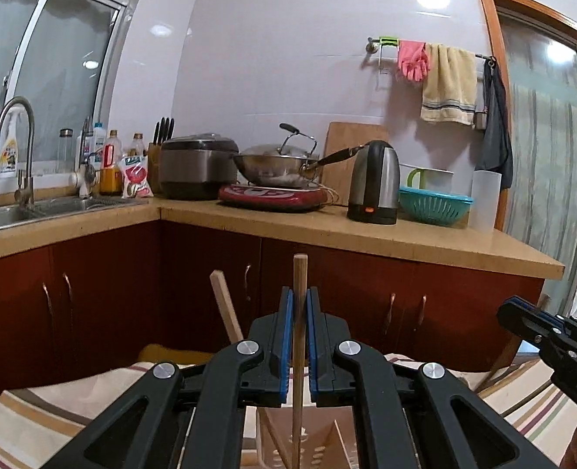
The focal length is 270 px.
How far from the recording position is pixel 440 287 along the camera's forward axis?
0.53 metres

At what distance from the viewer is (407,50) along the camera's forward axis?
0.81 meters

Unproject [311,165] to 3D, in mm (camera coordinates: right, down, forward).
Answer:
(69, -213, 806)

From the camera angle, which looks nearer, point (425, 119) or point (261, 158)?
point (261, 158)

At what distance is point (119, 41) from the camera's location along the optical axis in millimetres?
923

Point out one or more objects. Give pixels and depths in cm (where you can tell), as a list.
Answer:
- teal colander [435,207]: 76.4 cm
- striped cloth [60,410]
- upright chopstick [298,366]

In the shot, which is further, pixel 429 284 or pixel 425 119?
pixel 425 119

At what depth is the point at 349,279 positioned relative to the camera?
0.59 metres

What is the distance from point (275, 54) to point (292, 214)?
91.7 centimetres

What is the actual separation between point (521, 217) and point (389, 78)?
989 mm

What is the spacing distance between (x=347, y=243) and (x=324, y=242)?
5.3 cm

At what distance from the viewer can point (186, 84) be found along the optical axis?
1334mm

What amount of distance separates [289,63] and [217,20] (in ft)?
2.09

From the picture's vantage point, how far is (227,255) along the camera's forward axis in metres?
0.71

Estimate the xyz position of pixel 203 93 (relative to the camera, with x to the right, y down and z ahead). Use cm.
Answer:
(-48.3, -78.4, 130.1)

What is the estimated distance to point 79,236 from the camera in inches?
19.51

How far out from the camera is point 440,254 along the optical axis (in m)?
0.51

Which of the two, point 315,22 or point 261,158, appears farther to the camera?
point 315,22
